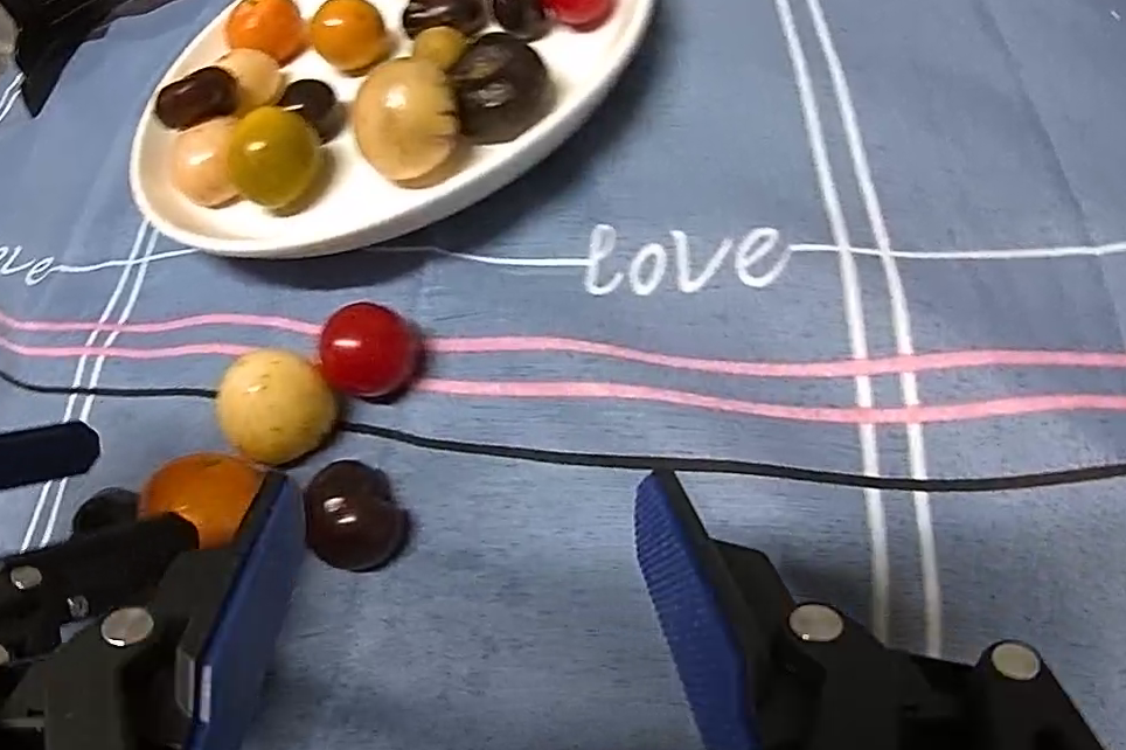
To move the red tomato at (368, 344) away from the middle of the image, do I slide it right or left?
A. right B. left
B

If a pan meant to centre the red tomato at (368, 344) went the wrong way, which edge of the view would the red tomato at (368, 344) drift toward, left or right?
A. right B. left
B

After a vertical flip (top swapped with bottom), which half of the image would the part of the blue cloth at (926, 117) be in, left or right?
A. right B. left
A

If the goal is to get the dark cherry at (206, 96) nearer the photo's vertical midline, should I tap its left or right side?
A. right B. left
B

